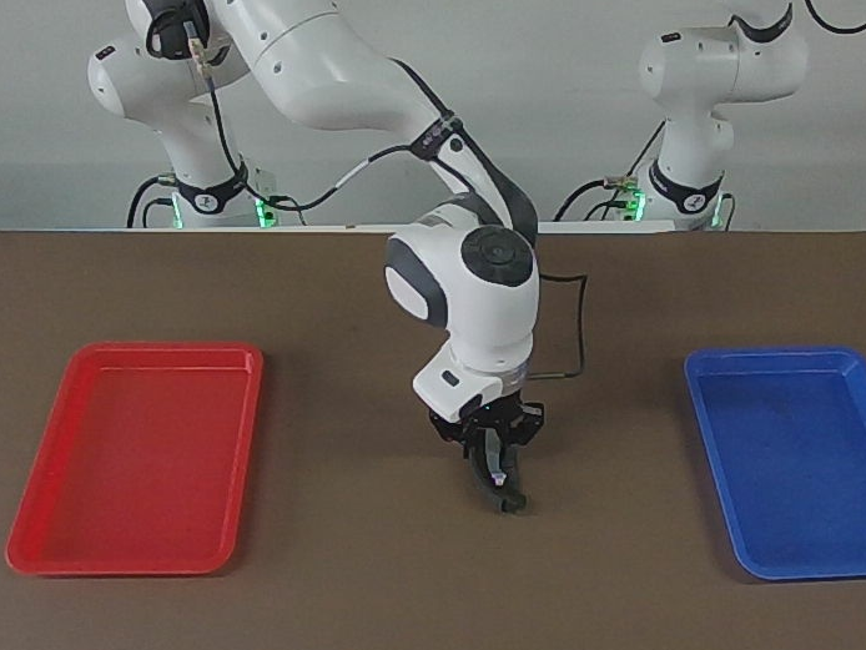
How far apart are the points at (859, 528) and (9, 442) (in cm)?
109.2
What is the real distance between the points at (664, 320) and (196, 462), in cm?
69.5
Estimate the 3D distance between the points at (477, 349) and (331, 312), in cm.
42.9
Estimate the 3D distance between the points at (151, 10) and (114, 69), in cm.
31.9
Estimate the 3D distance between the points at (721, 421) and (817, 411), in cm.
13.9
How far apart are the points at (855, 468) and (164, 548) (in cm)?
88.5
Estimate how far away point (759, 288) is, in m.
1.18
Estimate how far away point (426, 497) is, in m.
0.97
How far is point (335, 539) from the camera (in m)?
0.94
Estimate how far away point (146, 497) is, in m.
0.96
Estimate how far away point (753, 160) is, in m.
1.94
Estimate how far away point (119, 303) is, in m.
1.15
